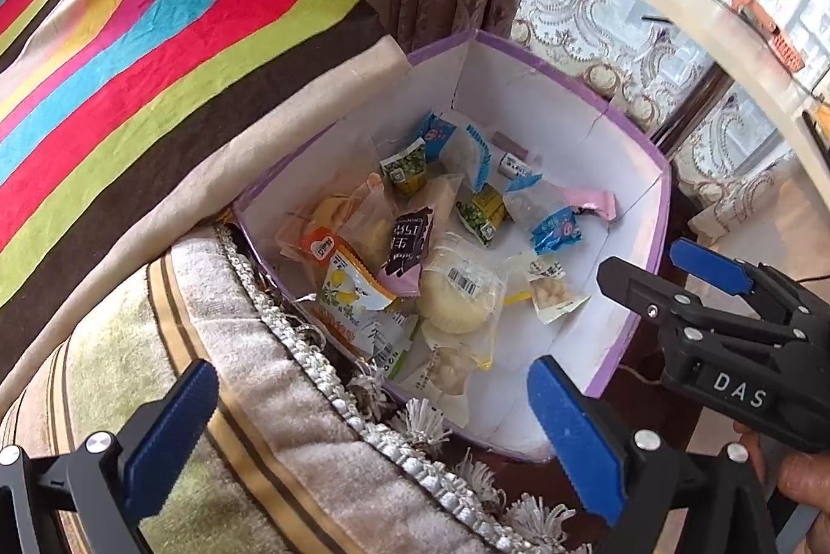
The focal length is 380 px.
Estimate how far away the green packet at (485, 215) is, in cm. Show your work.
Actual span ≈ 4.1 cm
Endpoints: (472, 194), (496, 232)
Span in pixels = sqrt((496 - 472)^2 + (232 - 194)^2) = 45 px
Distance = focal length * actual span / span in pixels = 380 * 4.1 / 45 = 34.6 cm
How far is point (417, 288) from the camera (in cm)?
26.3
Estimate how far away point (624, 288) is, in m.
0.13
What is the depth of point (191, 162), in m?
0.20
